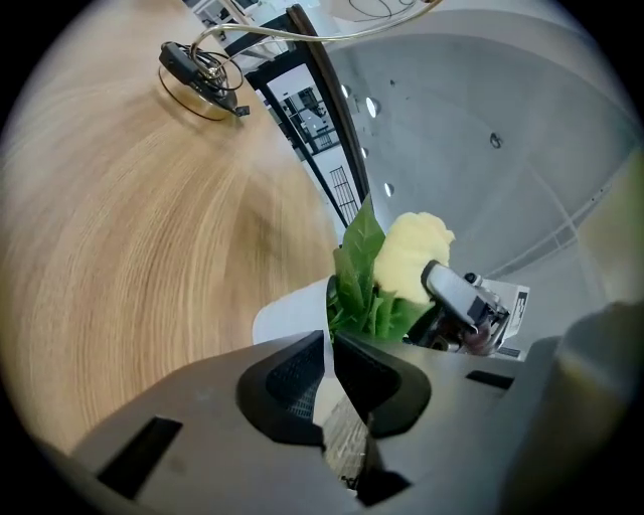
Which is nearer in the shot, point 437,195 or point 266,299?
point 266,299

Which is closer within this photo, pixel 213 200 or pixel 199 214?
pixel 199 214

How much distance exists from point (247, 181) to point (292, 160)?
32.4cm

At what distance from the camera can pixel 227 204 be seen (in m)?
0.167

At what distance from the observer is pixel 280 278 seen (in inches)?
9.17

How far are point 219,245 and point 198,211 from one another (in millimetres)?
42

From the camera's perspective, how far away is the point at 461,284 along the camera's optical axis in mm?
99

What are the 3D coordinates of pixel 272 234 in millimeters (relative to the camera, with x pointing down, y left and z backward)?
(-36, 88, -245)

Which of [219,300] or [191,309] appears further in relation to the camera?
[219,300]

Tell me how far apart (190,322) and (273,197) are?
0.828ft

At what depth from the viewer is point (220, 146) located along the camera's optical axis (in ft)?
0.549

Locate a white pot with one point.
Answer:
[287,315]

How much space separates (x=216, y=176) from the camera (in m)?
0.156

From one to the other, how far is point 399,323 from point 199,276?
190 mm

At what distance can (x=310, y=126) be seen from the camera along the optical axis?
19.086 ft

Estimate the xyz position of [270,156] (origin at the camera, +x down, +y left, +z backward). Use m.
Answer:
(-0.239, 0.130, -0.313)

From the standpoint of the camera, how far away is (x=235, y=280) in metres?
0.152

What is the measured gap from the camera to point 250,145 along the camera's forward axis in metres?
0.240
